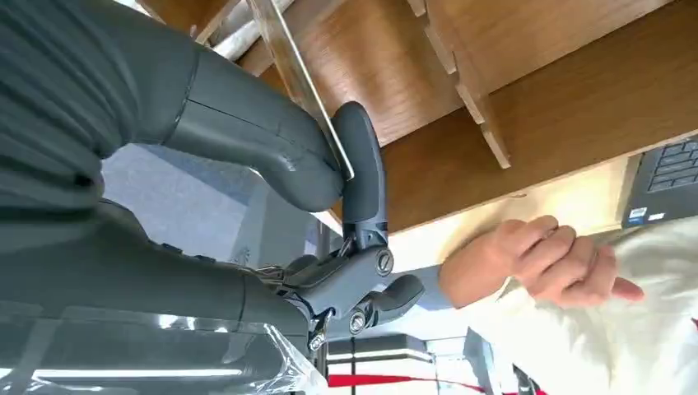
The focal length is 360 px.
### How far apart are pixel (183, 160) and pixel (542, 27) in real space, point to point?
approx. 1.575 metres

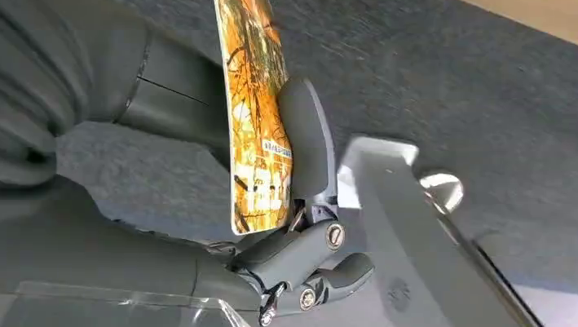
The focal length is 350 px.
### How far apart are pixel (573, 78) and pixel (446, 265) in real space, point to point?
approx. 0.947 metres

